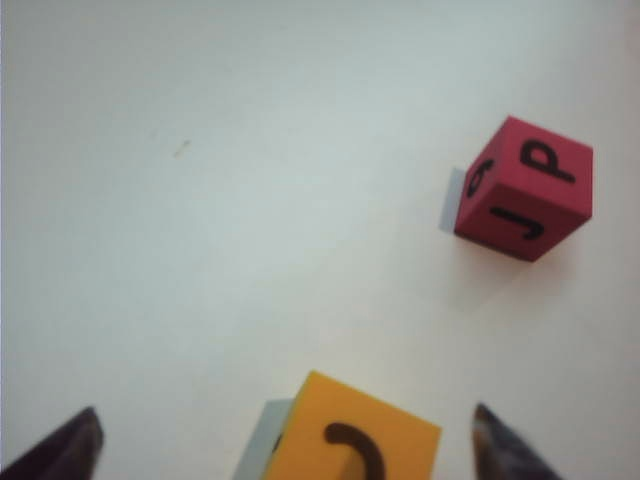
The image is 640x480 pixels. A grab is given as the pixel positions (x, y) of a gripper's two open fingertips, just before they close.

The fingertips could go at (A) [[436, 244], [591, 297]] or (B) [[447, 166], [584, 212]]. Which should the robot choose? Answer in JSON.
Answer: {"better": "B", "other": "misses"}

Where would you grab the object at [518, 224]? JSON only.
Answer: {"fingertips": [[471, 138], [543, 265]]}

